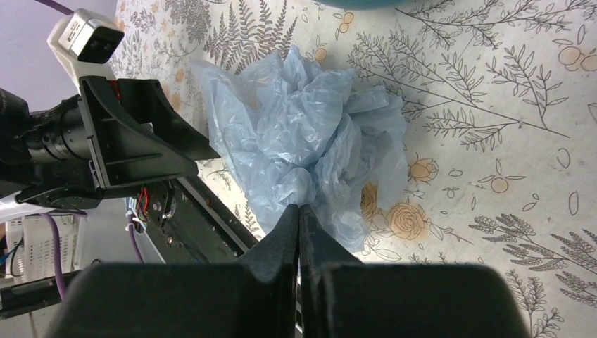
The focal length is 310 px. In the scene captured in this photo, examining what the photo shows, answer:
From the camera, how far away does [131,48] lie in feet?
1.749

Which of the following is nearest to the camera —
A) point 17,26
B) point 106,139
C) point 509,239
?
point 509,239

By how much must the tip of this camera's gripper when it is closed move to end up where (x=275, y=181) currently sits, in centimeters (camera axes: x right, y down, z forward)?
(-1.2, -1.4, 0.7)

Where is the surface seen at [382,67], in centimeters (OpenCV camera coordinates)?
(6.1, -8.0, 23.0)

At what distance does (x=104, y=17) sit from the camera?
291 mm

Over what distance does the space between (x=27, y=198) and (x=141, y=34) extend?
1.007 feet

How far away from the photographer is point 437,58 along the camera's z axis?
204mm

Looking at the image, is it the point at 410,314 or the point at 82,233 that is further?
the point at 82,233

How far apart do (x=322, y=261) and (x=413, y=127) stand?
166mm

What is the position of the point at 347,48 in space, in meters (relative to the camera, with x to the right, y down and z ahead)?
(0.038, -0.102, 0.249)

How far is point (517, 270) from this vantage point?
17.9 centimetres

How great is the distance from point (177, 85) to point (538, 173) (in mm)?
422

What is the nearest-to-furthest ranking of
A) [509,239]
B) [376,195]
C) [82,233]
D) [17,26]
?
[509,239] < [376,195] < [17,26] < [82,233]

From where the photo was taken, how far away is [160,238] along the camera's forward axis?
470mm

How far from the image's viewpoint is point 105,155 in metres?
0.255

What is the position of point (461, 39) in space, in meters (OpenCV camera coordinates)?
(0.103, -0.086, 0.194)

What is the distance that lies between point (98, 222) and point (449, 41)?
29.58 inches

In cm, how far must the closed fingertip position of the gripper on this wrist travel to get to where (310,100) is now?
5.6

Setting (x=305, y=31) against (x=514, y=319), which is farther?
(x=305, y=31)

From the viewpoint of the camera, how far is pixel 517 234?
17.8 centimetres

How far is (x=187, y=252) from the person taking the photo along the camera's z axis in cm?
41.8

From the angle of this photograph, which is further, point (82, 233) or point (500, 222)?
point (82, 233)

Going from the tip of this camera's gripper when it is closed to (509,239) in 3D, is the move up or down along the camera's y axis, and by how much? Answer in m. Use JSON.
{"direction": "down", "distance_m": 0.022}

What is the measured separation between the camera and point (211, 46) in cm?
37.3

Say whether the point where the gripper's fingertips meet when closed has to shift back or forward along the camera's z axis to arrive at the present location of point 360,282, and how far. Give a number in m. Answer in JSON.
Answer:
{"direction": "back", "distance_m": 0.118}

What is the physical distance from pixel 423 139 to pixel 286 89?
0.104 metres

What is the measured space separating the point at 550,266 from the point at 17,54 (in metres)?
0.806
